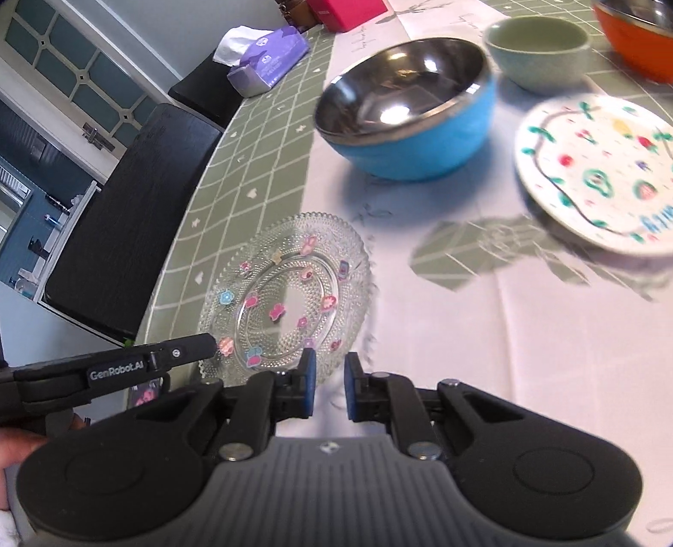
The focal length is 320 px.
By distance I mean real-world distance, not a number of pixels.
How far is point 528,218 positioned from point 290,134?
298 mm

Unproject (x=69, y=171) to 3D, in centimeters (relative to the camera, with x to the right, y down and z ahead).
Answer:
(-158.0, -62.1, 134.9)

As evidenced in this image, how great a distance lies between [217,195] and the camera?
0.384m

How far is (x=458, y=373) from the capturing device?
0.145 m

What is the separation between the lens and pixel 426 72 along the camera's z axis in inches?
7.94

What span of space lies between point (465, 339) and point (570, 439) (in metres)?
0.103

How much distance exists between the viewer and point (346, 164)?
0.276 meters

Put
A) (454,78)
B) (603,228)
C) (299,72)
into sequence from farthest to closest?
(299,72) > (454,78) > (603,228)

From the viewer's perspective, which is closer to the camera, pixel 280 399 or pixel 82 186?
pixel 280 399

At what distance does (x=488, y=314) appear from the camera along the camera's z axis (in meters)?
0.151

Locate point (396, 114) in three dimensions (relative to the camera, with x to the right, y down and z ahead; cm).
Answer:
(4.5, -11.7, 21.4)

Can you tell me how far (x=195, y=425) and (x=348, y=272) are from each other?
146mm

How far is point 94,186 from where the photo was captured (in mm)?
1410

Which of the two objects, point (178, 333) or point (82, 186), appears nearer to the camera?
point (178, 333)

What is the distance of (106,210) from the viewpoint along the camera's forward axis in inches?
14.44

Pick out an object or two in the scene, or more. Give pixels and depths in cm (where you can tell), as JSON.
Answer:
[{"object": "tissue box", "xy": [267, 57], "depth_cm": 49.1}, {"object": "white plate", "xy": [601, 174]}]

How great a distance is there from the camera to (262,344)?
0.197 meters

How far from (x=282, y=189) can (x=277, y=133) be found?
131mm
